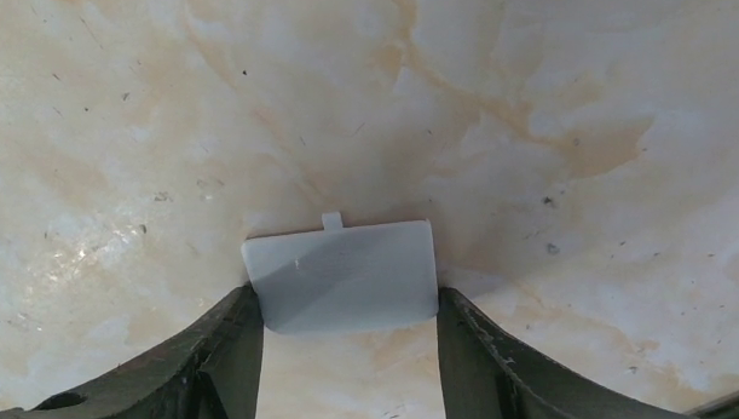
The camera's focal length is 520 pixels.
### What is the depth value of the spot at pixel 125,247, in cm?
around 13.8 centimetres

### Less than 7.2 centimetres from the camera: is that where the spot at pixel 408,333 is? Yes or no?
no

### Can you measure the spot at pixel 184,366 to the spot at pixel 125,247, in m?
around 0.063 metres

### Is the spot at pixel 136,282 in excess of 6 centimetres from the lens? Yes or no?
yes

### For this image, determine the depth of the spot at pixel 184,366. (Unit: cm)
around 8.7 centimetres

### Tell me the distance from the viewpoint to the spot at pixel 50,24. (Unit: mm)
around 104 millimetres

